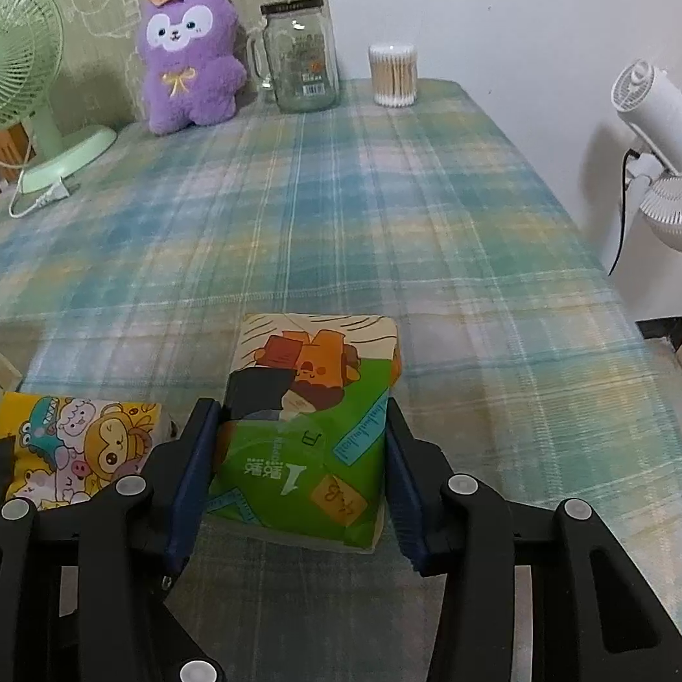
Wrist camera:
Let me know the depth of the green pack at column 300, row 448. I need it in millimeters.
Maybe 99 mm.

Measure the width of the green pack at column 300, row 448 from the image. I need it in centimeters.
Somewhere near 4.3 cm.

